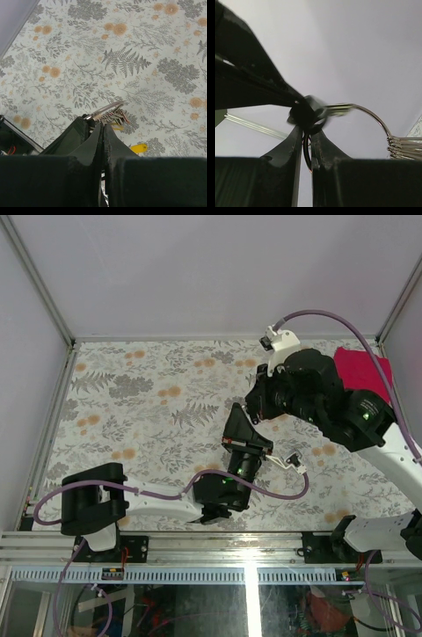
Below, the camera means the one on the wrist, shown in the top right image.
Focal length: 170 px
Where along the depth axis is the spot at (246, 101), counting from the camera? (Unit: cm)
9.4
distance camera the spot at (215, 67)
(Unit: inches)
3.0
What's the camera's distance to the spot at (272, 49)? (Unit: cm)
70.0
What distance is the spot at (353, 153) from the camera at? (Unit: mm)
906
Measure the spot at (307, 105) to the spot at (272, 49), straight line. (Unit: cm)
65.1
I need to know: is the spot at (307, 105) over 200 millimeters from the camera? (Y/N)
N
